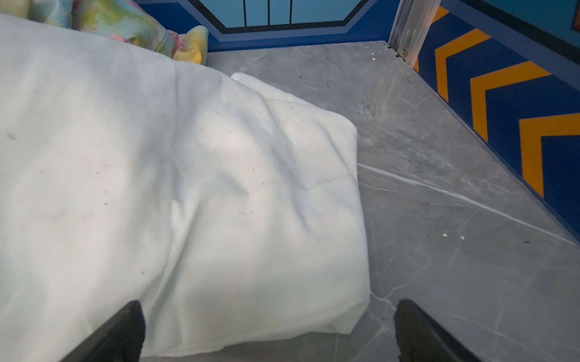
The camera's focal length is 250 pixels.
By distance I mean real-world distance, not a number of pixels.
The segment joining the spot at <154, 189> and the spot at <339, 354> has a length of 13.2 centimeters.
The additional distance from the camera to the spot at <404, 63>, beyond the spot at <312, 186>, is 18.7 centimeters.
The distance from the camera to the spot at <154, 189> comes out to 11.8 centimeters.
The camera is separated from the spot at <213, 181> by 14.1 centimeters.
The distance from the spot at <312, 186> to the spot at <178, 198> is 8.8 centimeters.
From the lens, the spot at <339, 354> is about 15.2 centimeters away.
